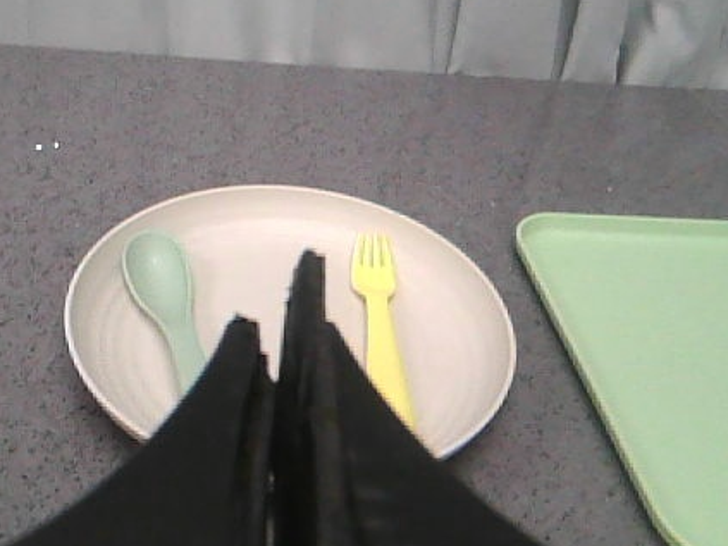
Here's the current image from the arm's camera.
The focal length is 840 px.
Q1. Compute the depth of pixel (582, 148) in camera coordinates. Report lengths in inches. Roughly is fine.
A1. 27 inches

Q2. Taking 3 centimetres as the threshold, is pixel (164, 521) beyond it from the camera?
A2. Yes

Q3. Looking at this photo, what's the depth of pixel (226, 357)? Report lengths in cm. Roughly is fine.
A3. 11 centimetres

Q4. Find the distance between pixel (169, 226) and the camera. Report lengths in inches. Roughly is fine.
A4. 19 inches

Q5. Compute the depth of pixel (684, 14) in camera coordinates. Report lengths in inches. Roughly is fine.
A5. 31 inches

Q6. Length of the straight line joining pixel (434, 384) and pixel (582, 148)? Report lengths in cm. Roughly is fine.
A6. 33 centimetres

